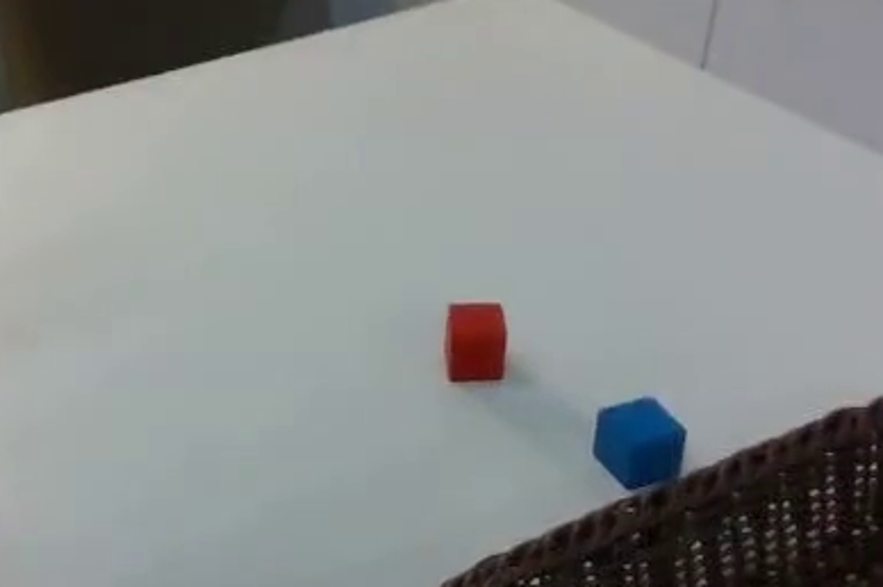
Input: What is the direct line distance between the red block near (476,335) and the small blue block near (638,447) in mm?
Output: 112
Input: Judging by the image, how wide do you think the red block near (476,335) is in mm?
Output: 30
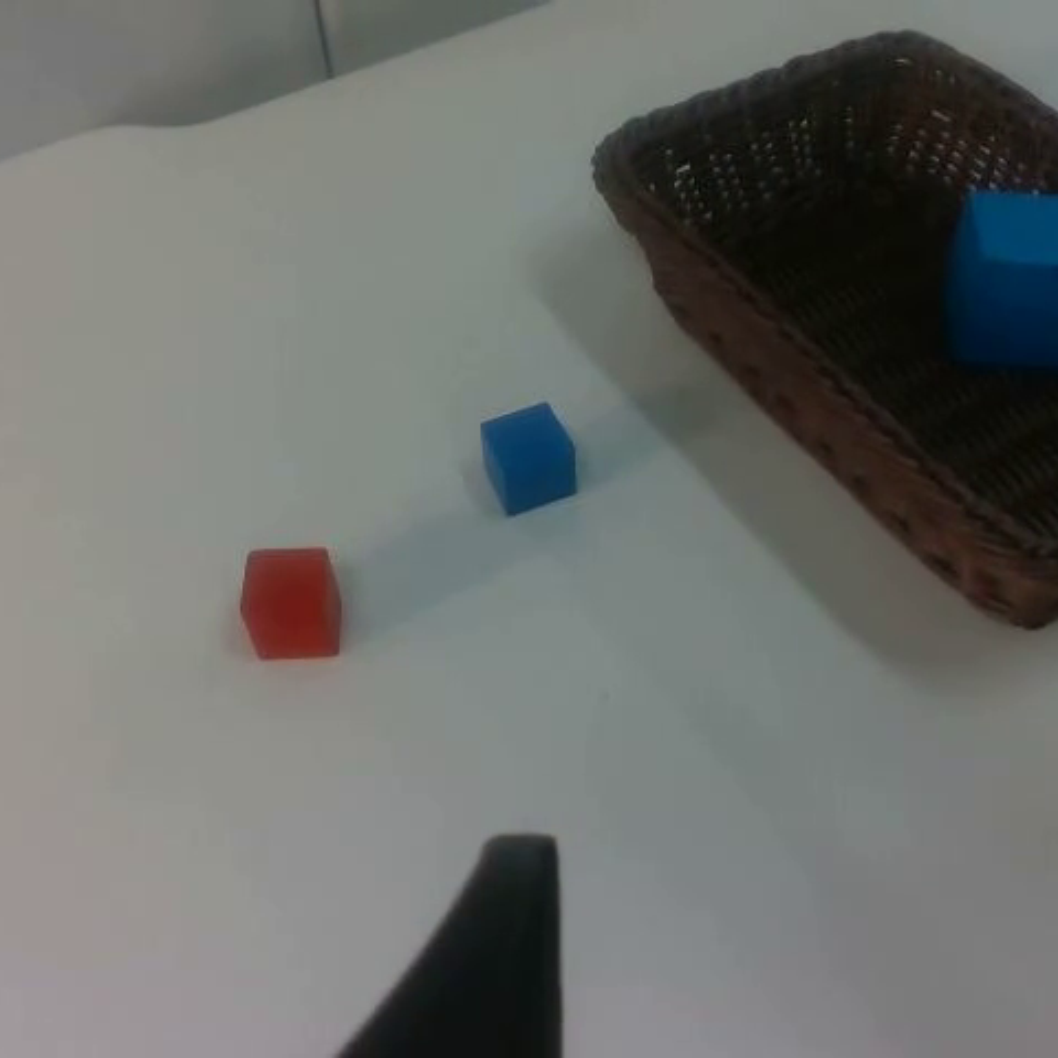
Input: What is the direct line distance between the basket near (790,199) and the small blue block near (530,452) in mm?
Output: 200
Input: Judging by the image, how wide do you think the small blue block near (530,452) is in mm?
Output: 34
